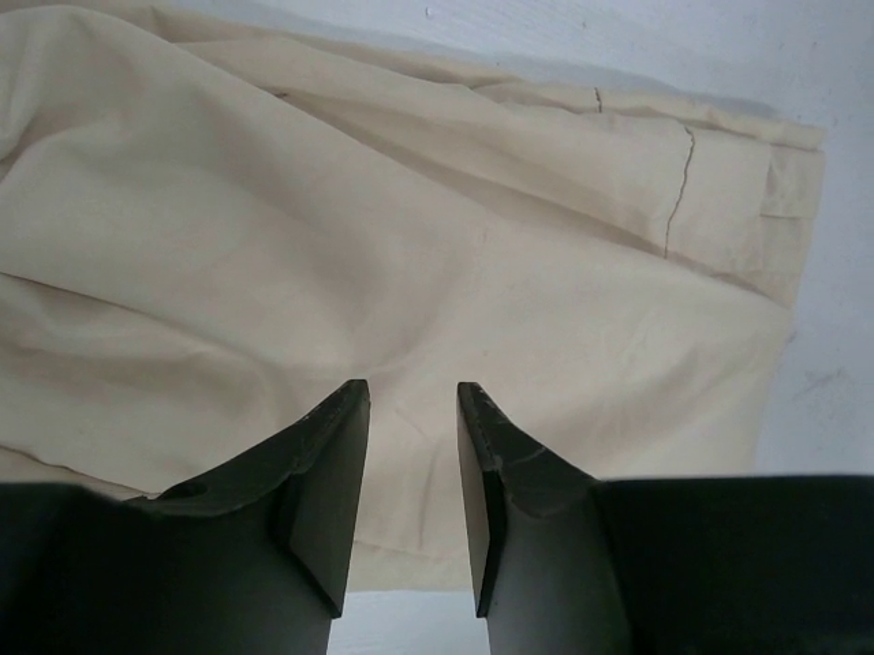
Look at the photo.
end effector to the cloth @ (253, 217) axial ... 7.6 centimeters.
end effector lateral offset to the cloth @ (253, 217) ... Left 6.3 centimeters.
